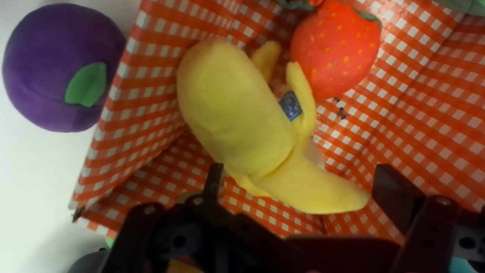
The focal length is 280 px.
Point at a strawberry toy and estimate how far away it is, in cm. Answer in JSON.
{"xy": [337, 49], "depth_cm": 14.1}
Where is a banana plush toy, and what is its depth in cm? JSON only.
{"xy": [235, 109], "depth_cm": 13.8}
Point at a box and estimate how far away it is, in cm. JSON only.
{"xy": [125, 125], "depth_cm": 13.1}
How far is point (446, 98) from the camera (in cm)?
17.1
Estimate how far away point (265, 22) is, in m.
0.19
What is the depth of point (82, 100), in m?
0.16
